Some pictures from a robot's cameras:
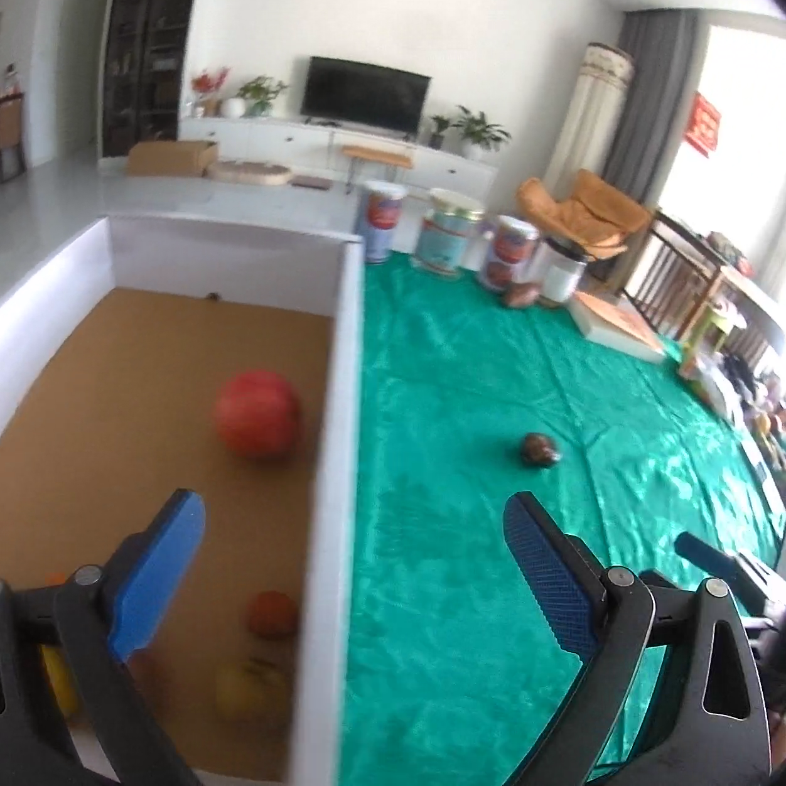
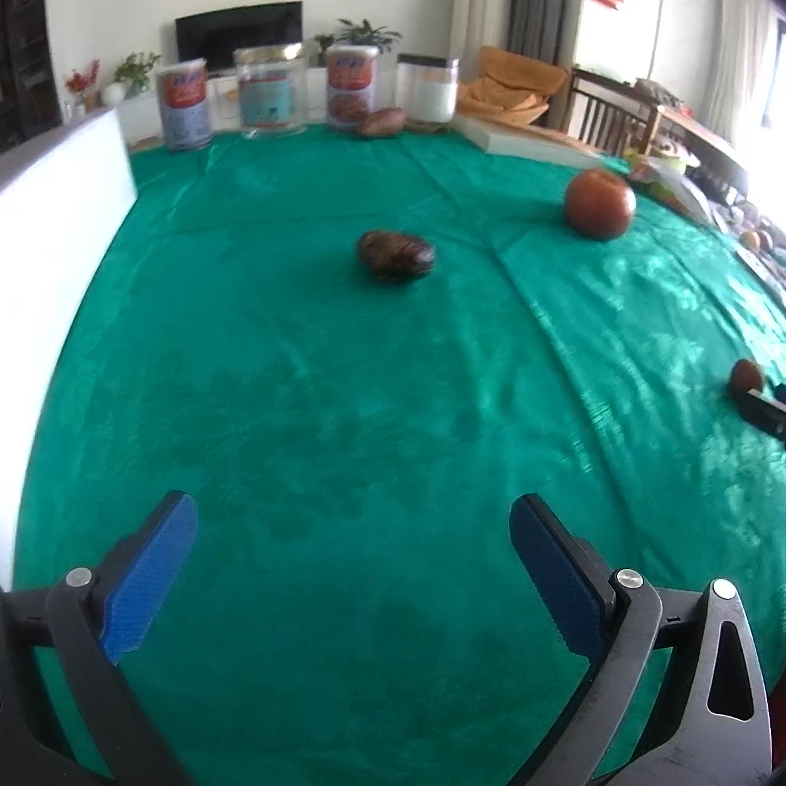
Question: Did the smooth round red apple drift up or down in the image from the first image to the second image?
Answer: Up.

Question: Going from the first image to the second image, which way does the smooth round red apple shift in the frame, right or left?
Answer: Right.

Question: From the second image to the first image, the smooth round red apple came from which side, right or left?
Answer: Right.

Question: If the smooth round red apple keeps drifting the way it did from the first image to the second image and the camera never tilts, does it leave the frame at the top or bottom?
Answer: Top.

